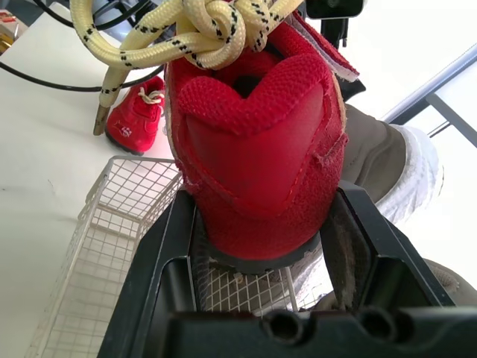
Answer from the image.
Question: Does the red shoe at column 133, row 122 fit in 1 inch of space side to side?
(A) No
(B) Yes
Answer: A

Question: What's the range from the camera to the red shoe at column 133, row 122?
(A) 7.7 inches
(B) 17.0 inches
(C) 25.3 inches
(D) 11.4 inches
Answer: B

